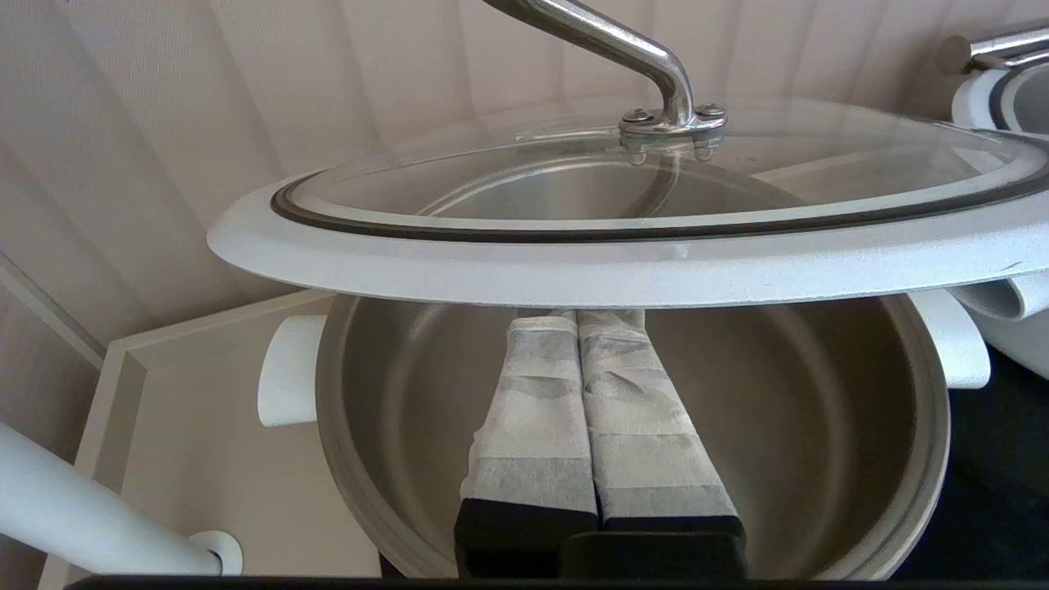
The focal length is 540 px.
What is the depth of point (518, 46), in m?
0.42
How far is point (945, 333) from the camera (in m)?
0.29
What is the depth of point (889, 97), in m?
0.54
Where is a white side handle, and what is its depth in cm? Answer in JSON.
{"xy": [289, 365], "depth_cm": 30.3}
